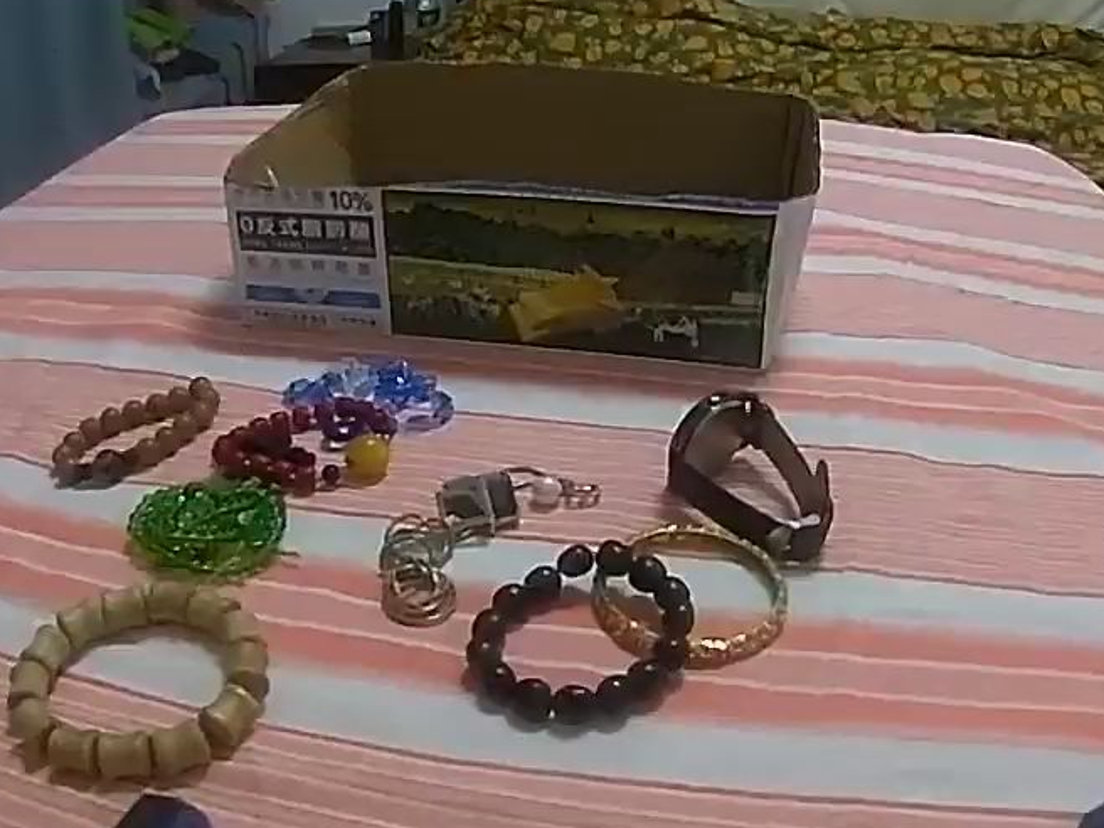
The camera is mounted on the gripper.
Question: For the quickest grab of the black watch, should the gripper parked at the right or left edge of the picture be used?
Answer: Right

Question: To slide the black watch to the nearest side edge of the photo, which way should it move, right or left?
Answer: Right

